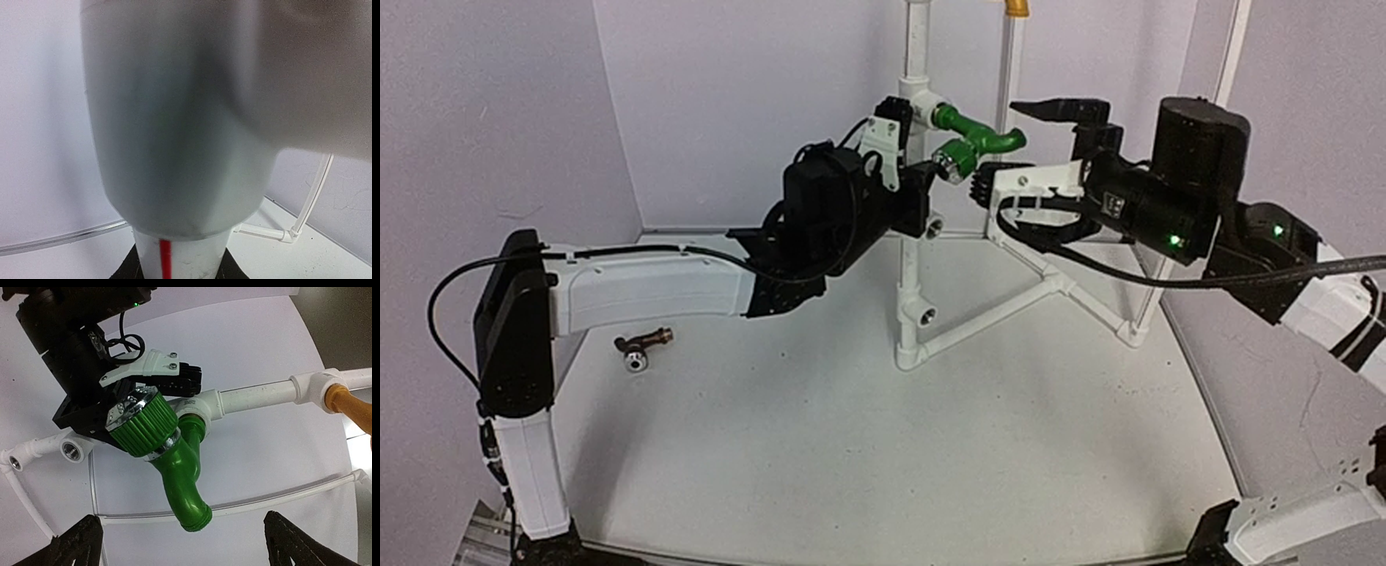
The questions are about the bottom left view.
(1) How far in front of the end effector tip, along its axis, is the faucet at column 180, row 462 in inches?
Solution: 1.3
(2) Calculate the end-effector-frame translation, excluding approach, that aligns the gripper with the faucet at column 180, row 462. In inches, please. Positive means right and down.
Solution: [-0.1, -0.7]
